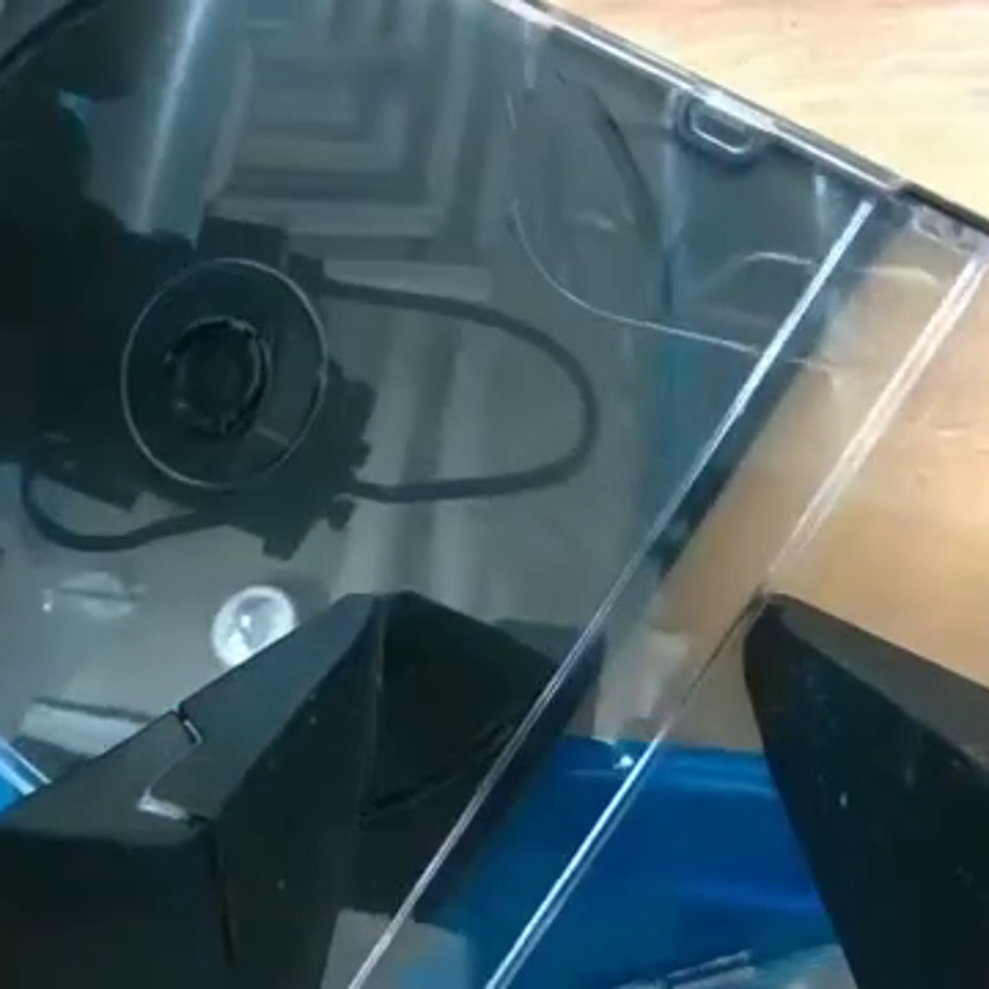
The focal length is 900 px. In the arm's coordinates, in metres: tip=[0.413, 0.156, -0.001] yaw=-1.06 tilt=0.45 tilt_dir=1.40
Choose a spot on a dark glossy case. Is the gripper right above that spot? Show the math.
Dark glossy case: at (311, 413)
Where the gripper would land: (594, 641)
Offset right in the image ≈ -0.040 m
Offset up in the image ≈ 0.029 m
Image right, in the arm's axes = (cos(yaw), sin(yaw)) = (cos(-1.06), sin(-1.06)) = (0.489, -0.872)
Image up, in the arm's axes = (-sin(yaw), cos(yaw)) = (0.872, 0.489)
Move = offset right × image right + offset up × image up = -0.040 × (0.489, -0.872) + 0.029 × (0.872, 0.489) = (0.006, 0.049) m
Target = tip + move = (0.413, 0.156) + (0.006, 0.049) = (0.419, 0.205) m
Distance to move = √(0.006² + 0.049²) = 0.049 m
Lined up (within 0.02 m)? 0.049 ≥ 0.02, so no
